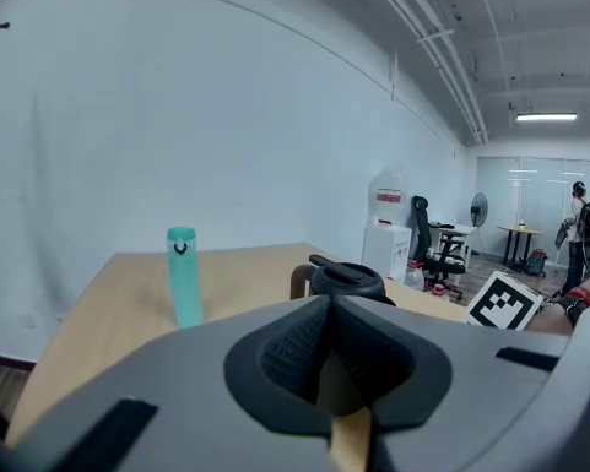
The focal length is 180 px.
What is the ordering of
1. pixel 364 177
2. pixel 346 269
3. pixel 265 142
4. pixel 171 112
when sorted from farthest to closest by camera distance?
pixel 364 177, pixel 265 142, pixel 171 112, pixel 346 269

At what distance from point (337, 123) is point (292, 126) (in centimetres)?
40.6

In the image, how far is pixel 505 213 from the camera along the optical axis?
277.8cm

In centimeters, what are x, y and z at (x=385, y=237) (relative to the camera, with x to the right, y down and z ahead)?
(74.1, 2.6, 142.2)

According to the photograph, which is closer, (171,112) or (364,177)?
(171,112)

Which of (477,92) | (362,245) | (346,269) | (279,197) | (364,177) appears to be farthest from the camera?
(477,92)

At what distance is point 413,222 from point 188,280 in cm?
247.3

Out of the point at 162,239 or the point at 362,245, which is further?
the point at 362,245

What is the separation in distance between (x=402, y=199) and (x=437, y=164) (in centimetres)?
178.9

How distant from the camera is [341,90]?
1.15 metres

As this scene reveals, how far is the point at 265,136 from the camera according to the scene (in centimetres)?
98.7

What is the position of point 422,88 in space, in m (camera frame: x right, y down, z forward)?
(1.770, -2.107, 1.757)

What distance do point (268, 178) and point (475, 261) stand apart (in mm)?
4616

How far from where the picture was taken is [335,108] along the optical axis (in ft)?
3.81

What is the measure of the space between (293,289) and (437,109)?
142.57 inches

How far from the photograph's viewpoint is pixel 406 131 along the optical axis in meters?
1.68

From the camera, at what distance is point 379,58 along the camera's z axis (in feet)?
4.16

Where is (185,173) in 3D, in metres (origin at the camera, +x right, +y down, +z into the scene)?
(-0.542, -0.284, 0.843)

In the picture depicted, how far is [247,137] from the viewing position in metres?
0.94

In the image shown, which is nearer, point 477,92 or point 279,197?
point 279,197

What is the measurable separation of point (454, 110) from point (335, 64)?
147.43 inches

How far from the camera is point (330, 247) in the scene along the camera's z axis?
1408 mm

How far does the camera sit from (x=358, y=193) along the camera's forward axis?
1455mm
